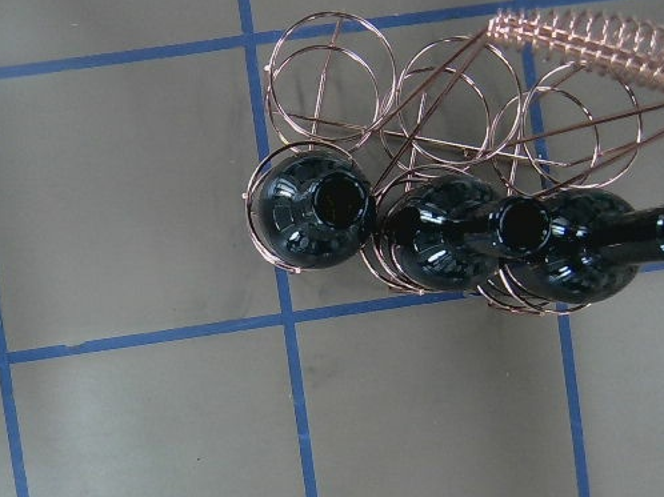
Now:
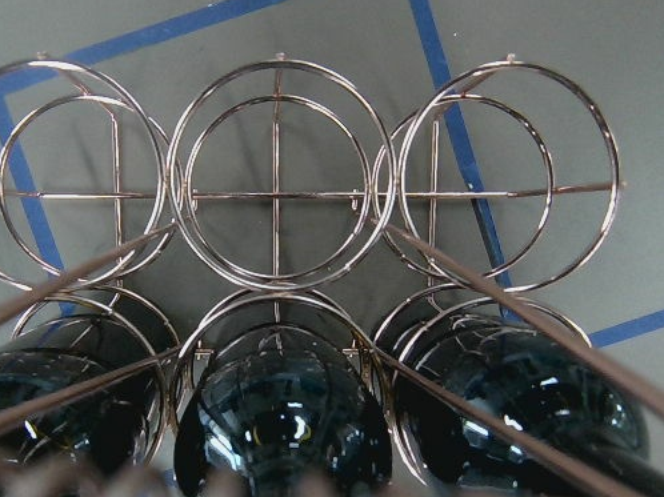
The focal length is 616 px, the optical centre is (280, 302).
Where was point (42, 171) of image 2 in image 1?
[269, 97]
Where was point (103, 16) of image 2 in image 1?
[328, 9]
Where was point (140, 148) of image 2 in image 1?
[335, 94]
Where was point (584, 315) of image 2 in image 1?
hidden
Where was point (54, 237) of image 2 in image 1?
[268, 140]
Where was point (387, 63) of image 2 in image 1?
[499, 70]
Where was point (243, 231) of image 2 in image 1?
[390, 158]
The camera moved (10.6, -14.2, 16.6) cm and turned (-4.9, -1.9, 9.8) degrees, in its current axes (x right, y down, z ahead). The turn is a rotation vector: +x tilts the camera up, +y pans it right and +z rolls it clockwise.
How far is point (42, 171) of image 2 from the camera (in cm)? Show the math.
Match in image 1: (269, 97)
Lens distortion: small
Without the rotation = (269, 97) rotated by (4.9, 1.9, -9.8) degrees = (249, 40)
Shift in x = 249 - 42 = 207 px
Pixels from centre = 249 - 280 = -31 px
Depth = (focal length * move right - pixels from centre * move ahead) / shift = (616 * 10.6 - (-31) * 16.6) / 207 = (6529.6 - (-514.6)) / 207 = 7044.2 / 207 = 34.0 cm
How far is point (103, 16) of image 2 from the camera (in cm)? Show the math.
Match in image 1: (328, 9)
Lens distortion: small
Without the rotation = (328, 9) rotated by (4.9, 1.9, -9.8) degrees = (293, -65)
Shift in x = 293 - 103 = 190 px
Pixels from centre = 293 - 280 = 13 px
Depth = (focal length * move right - pixels from centre * move ahead) / shift = (616 * 10.6 - 13 * 16.6) / 190 = (6529.6 - 215.8) / 190 = 6313.8 / 190 = 33.2 cm
